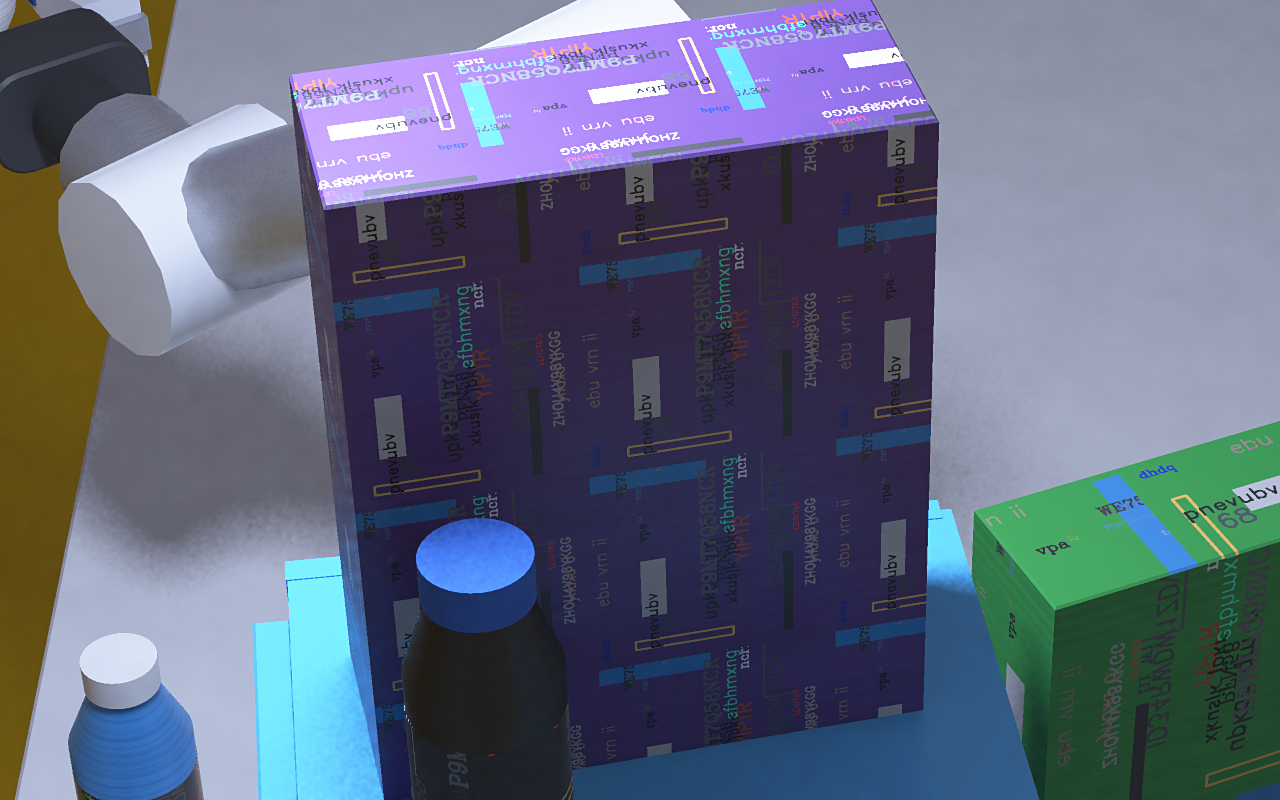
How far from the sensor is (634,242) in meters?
0.865

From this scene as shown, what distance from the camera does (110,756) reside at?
1.318 m

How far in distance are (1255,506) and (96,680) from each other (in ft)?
1.510

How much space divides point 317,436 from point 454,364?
778mm

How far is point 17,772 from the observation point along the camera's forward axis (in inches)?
92.33

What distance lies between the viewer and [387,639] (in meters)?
0.924

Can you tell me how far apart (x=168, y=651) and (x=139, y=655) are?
0.206 metres

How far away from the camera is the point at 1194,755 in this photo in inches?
44.81

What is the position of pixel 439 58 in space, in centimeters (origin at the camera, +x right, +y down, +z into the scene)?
(-5.3, -9.0, 89.5)

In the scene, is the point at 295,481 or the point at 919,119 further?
the point at 295,481

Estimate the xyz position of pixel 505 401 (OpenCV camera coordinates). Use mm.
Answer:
(-35, 0, 885)

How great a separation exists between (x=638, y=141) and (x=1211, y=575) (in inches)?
12.64

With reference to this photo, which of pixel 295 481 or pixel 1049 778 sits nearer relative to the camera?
pixel 1049 778

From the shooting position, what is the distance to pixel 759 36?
0.899 m

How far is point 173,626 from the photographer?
1534 millimetres

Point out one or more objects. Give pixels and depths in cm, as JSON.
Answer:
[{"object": "box", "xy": [639, 361], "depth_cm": 88.7}]

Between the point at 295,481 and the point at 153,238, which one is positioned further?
the point at 295,481

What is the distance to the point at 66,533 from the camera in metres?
2.556
